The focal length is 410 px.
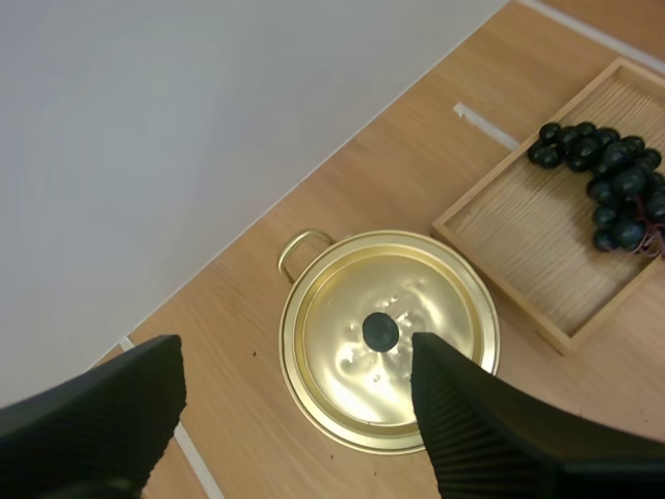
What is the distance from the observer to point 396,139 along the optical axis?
1.504 ft

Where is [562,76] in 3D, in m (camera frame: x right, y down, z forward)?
(0.244, -0.188, 0.438)

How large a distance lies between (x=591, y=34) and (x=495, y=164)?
195 millimetres

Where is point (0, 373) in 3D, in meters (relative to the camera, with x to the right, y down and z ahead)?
(-0.309, 0.114, 0.364)

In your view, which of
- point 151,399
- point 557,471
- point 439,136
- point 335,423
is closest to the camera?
point 557,471

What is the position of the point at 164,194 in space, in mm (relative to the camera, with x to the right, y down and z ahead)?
(-152, -46, 349)

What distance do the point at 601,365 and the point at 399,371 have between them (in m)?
0.181

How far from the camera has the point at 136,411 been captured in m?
0.090

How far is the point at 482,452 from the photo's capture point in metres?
0.070

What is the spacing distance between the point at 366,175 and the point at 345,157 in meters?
0.035

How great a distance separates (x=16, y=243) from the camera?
0.288m

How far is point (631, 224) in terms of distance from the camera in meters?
0.326

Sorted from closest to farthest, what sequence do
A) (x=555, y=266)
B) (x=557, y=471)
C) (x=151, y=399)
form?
(x=557, y=471) < (x=151, y=399) < (x=555, y=266)

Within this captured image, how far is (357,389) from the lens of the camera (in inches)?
12.02

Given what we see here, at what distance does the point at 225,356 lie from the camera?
0.415 m

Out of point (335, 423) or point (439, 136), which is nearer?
point (335, 423)

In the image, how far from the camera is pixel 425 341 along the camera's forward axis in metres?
0.106

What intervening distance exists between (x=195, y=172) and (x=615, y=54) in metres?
0.455

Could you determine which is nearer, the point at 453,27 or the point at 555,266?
the point at 555,266

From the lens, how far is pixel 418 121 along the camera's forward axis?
461mm

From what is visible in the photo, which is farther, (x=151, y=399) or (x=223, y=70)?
(x=223, y=70)

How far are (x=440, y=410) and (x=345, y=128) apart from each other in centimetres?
40.1

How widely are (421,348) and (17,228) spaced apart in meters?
0.306
